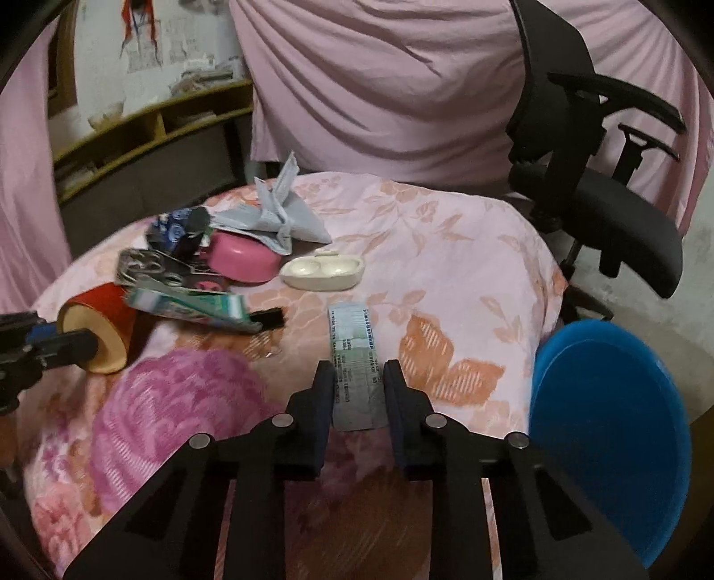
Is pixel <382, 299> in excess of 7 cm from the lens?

Yes.

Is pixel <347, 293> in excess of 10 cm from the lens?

Yes.

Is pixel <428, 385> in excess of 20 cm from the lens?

No.

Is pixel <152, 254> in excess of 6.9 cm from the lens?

Yes.

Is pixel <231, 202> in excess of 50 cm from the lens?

No.

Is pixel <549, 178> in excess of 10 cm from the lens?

Yes.

